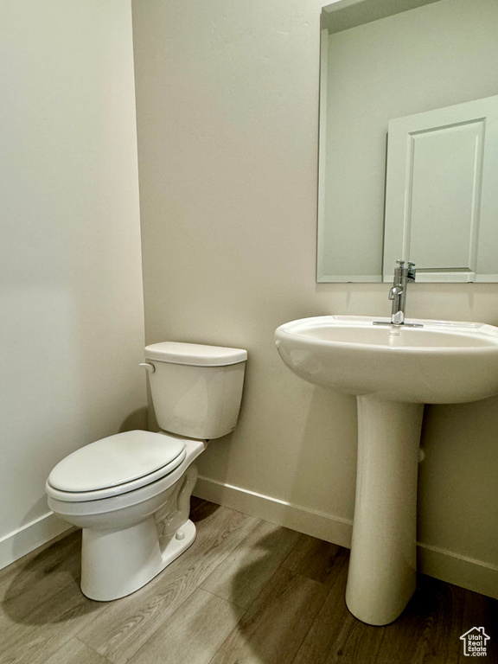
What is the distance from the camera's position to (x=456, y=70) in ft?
3.56

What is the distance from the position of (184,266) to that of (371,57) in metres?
0.97

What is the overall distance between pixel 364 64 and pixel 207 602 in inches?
68.1

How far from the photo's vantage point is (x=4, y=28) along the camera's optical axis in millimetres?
1171

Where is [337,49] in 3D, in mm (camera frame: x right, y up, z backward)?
(285, 909, -1225)

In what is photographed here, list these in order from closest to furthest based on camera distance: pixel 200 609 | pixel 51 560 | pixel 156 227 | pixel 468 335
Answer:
pixel 468 335 < pixel 200 609 < pixel 51 560 < pixel 156 227

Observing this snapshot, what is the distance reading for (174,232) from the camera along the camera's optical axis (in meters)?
1.62

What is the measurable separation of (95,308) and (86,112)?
74cm

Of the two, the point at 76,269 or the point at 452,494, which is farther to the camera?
the point at 76,269

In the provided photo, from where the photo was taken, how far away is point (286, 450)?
1.45 metres

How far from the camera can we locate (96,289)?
5.02ft

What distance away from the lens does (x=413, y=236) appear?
3.86 ft

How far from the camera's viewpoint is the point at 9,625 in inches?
41.1

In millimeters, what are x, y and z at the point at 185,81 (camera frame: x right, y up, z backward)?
(-252, 991, -1506)

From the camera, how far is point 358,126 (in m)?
1.23

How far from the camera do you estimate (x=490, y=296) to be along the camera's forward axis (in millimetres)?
1067

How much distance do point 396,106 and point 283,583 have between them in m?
1.54

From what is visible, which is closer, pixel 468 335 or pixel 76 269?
pixel 468 335

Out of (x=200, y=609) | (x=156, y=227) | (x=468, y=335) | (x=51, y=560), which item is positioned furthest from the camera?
(x=156, y=227)

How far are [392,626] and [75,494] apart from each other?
37.0 inches

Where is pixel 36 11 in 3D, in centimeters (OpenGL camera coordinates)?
(-70, 106, -125)

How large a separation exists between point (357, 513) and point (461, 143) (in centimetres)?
110
